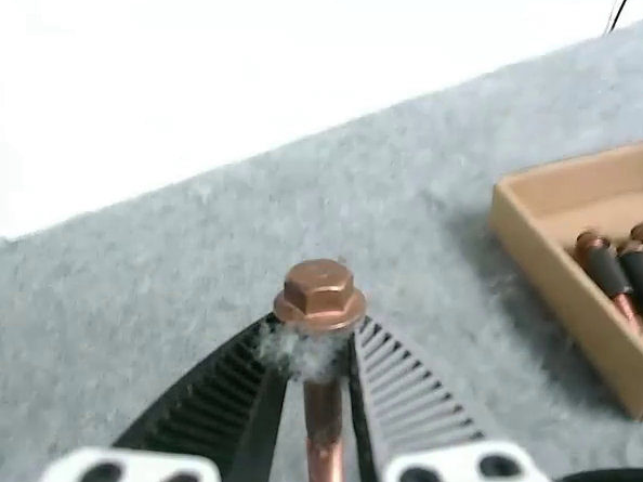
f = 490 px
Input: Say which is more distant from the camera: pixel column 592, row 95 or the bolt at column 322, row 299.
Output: pixel column 592, row 95
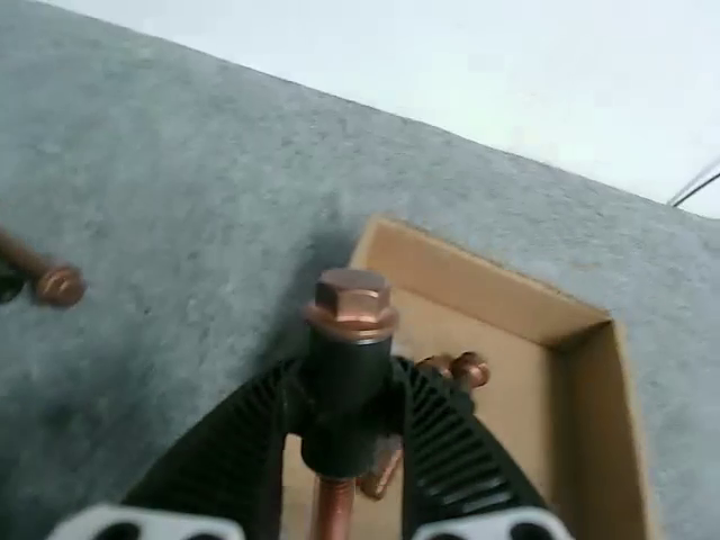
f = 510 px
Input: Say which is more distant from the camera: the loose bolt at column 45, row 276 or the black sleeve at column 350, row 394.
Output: the loose bolt
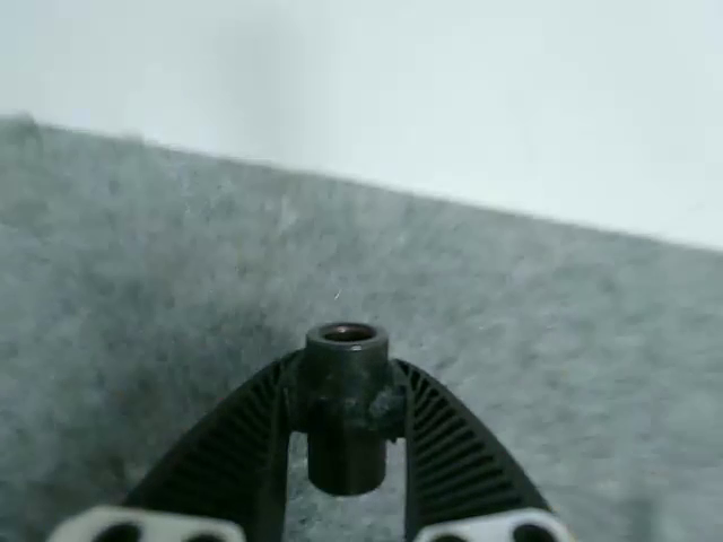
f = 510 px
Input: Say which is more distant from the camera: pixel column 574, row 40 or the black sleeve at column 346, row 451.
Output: pixel column 574, row 40
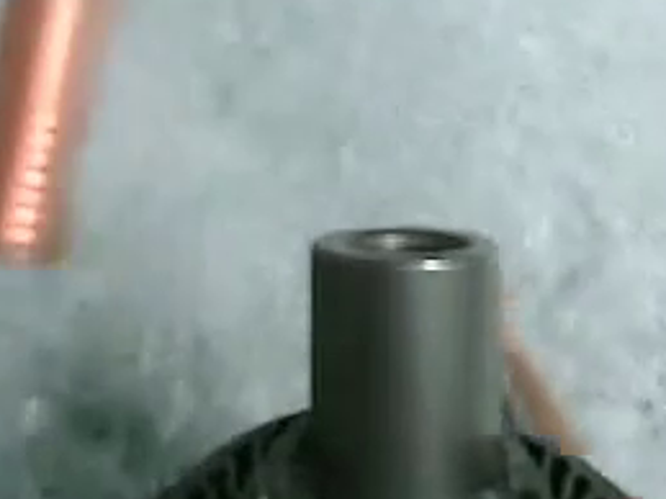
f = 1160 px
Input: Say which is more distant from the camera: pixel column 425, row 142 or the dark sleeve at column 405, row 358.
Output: pixel column 425, row 142
